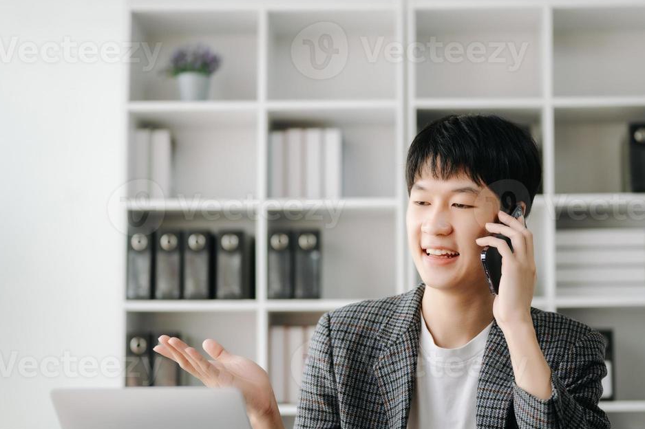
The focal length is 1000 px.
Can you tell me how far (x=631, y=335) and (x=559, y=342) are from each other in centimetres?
202

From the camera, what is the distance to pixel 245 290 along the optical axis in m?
3.42

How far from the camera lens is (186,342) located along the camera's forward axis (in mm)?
3625

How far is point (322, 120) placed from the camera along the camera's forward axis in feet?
11.9

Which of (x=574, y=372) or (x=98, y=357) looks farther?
(x=98, y=357)

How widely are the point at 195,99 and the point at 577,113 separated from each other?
1.36m

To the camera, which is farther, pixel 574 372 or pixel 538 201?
pixel 538 201

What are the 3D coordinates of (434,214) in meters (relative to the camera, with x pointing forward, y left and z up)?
(1.73, -0.19, 0.00)

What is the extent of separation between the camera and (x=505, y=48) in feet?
12.3

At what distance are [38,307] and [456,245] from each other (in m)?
2.41

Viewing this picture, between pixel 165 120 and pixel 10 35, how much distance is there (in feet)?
2.47

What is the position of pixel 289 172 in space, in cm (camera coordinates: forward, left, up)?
(349, 11, 15)

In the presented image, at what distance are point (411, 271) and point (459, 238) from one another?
167 cm

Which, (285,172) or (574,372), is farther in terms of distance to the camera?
(285,172)

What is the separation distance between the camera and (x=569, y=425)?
1460 mm

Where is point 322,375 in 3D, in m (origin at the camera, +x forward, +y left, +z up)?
(1.77, 0.00, -0.29)

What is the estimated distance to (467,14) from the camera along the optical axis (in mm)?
3534

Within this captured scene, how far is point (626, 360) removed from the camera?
3550 millimetres

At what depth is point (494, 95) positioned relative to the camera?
3.71 metres

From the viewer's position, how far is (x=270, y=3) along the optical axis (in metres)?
3.52

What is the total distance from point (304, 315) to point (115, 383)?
0.70m
